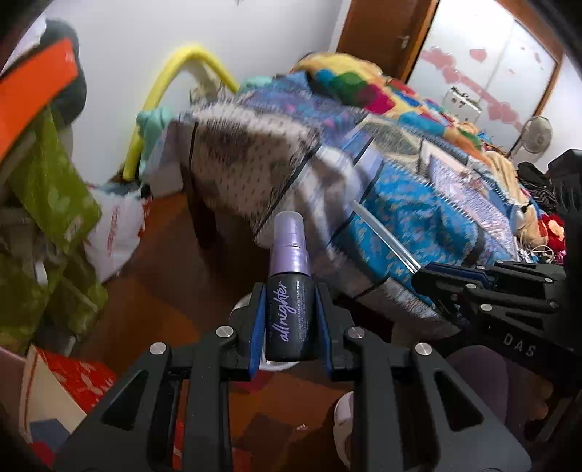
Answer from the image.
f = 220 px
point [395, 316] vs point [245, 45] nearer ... Point [395, 316]
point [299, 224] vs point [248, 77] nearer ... Point [299, 224]
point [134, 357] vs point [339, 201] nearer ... Point [339, 201]
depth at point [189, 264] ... 68.4 centimetres
